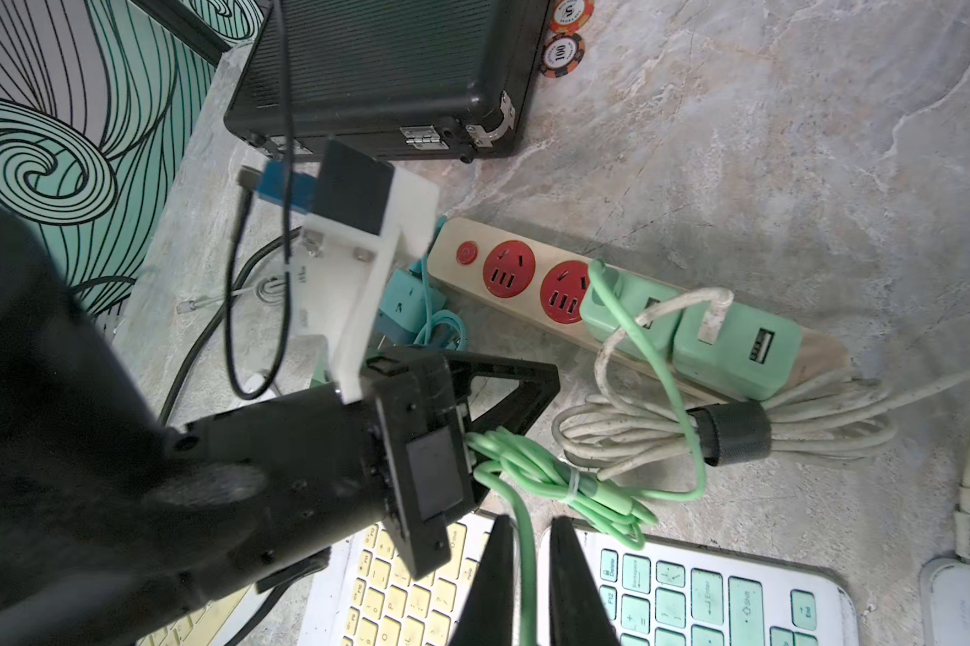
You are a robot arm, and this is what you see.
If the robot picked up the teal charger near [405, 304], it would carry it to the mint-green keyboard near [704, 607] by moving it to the right in the frame.
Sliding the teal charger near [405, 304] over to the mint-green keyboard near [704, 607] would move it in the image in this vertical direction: down.
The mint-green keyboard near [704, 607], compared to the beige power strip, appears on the right side in the image.
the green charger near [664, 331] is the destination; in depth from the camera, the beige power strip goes closer
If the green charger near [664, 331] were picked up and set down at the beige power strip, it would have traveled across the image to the left.
